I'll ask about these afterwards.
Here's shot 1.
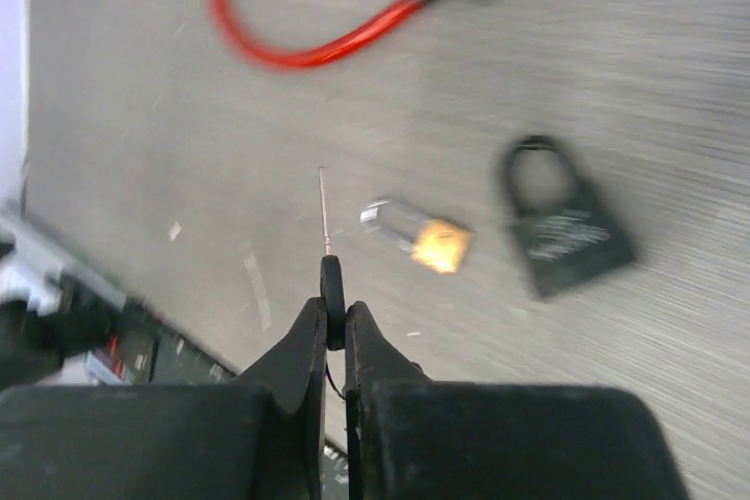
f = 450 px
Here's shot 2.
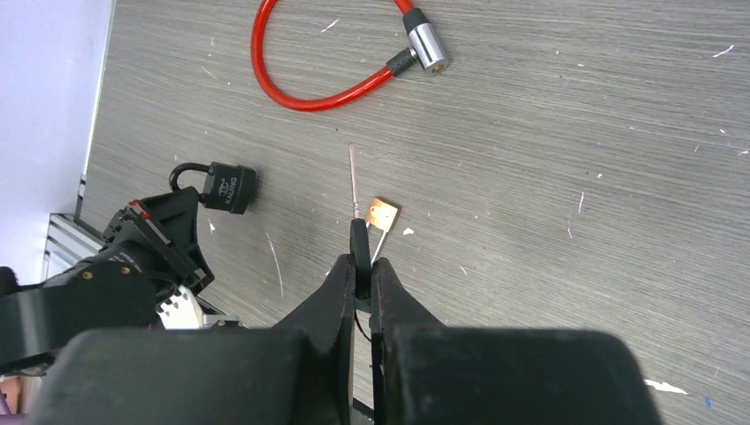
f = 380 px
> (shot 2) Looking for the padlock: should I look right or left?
left
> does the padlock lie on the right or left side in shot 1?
right
